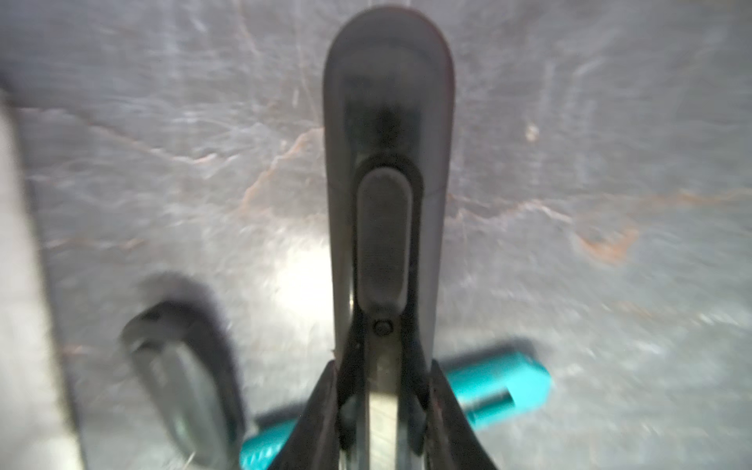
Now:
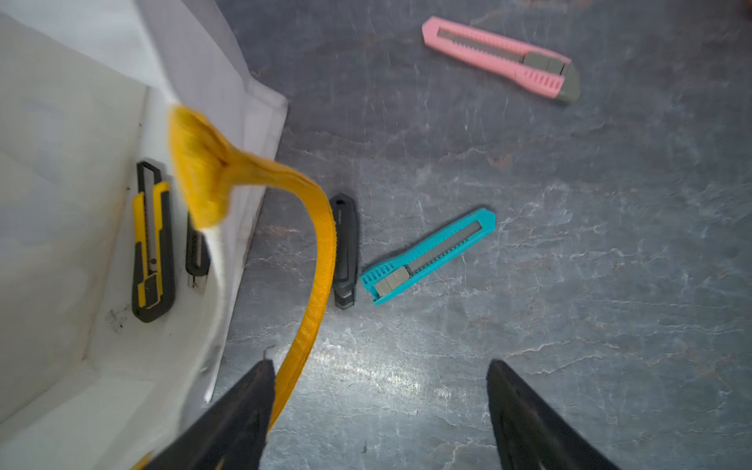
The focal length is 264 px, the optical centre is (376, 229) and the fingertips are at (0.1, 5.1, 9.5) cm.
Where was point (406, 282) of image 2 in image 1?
out of view
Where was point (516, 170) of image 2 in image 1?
[642, 270]
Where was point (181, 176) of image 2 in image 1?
out of view
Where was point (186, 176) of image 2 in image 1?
out of view
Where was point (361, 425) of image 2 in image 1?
out of view
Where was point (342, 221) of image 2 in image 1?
[169, 382]
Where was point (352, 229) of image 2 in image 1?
[199, 386]
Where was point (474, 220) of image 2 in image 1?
[499, 389]
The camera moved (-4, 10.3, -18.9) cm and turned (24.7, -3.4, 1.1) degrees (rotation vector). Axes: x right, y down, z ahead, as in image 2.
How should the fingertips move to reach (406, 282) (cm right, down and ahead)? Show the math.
Same point in image 1: out of view, so can't triangulate
Depth by eye ~ 25.9 cm
Right of the camera ~ 2.9 cm
Down from the camera ~ 4.9 cm
From the fingertips = (right, down, depth) - fingertips = (2.9, 4.9, 25.9) - (0.1, 5.1, 9.5) = (2.8, -0.2, 16.4) cm
Between the fingers? no
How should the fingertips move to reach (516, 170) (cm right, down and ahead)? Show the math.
Same point in image 1: (642, 270)
Lens distortion: small
With the camera's turn undone = (642, 270) rotated by (-24.7, 3.4, -1.1) degrees = (734, 405)
Parallax in y = 405 - 170 = 235 px
Pixels from centre = 405 - 229 = 176 px
Depth = (focal length * move down - pixels from centre * move ahead) / parallax = (264 * 10.3 - 176 * (-18.9)) / 235 = (2719.2 - (-3326.4)) / 235 = 6045.6 / 235 = 25.7 cm
Right of the camera ~ 13.6 cm
Down from the camera ~ -5.4 cm
From the fingertips = (right, down, depth) - fingertips = (13.6, -5.4, 25.7) - (0.1, 5.1, 9.5) = (13.5, -10.5, 16.2) cm
Between the fingers? no
